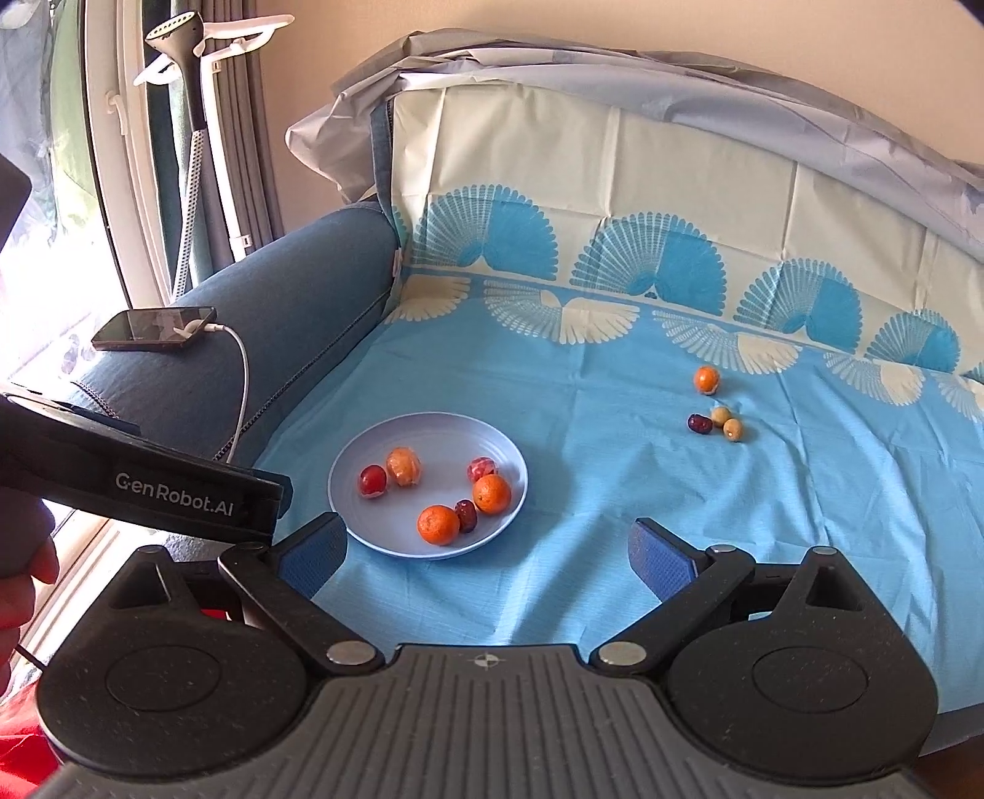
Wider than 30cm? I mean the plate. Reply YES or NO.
NO
